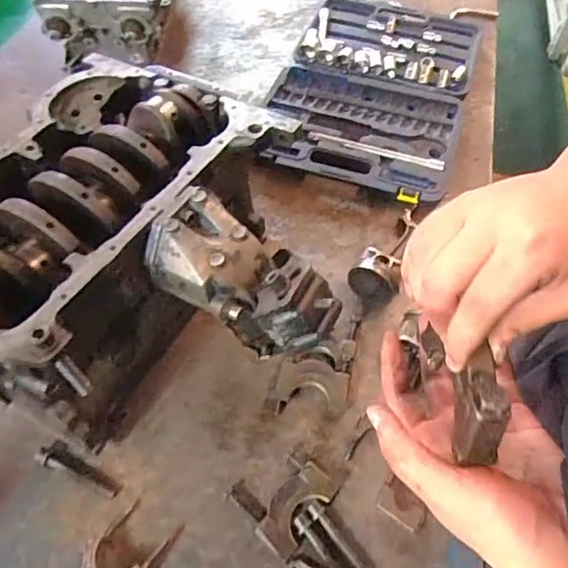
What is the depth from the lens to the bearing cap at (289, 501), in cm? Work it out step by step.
Edge pixels: (339, 467), (274, 552)
Actual size across the view: about 12.7 cm
Size in the image = sqrt((339 - 274)^2 + (552 - 467)^2) = 107 px
Focal length: about 530 px
Distance from the camera = focal length * actual size / size in the image = 530 * 12.7 / 107 = 62.9 cm
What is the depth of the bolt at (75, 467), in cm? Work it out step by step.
Edge pixels: (38, 449), (121, 486)
Actual size across the view: about 10.9 cm
Size in the image = sqrt((121 - 38)^2 + (486 - 449)^2) = 91 px
Distance from the camera = focal length * actual size / size in the image = 530 * 10.9 / 91 = 63.5 cm
